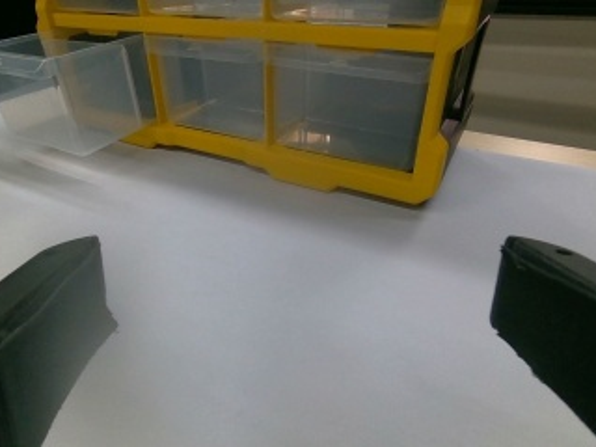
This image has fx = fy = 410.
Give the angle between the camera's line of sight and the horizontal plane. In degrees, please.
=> about 35°
